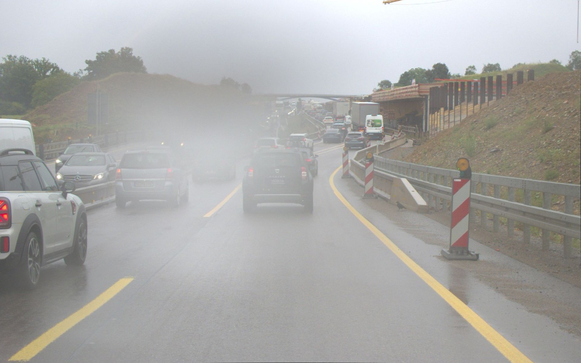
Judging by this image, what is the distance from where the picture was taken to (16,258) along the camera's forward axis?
34.9 feet

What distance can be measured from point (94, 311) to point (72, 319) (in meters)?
0.23

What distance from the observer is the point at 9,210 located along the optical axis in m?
10.7

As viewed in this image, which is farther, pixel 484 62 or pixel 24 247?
pixel 484 62

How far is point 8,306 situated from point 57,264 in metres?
0.64

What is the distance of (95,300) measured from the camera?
11.0 m

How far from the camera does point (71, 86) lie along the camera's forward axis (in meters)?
10.8

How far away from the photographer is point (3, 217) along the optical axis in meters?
10.7

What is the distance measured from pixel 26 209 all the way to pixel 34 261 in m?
0.61

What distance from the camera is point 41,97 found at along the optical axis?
421 inches

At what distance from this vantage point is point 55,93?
1081 centimetres

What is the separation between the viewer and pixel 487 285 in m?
15.3

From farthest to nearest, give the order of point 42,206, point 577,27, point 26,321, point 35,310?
1. point 577,27
2. point 42,206
3. point 35,310
4. point 26,321

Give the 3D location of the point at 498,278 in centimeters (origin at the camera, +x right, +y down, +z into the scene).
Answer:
(269, 129, 1332)

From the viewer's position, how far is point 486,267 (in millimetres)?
15269

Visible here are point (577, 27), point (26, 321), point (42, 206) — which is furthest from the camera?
point (577, 27)

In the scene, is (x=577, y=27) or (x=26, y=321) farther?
(x=577, y=27)

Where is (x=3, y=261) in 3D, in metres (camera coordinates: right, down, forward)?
(-2.92, 0.86, 10.63)

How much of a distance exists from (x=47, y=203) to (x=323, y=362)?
4056 millimetres

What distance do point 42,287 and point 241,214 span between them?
15.0 metres

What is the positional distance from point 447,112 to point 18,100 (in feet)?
22.8

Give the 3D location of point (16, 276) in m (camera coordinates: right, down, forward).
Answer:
(-2.78, 1.01, 10.58)
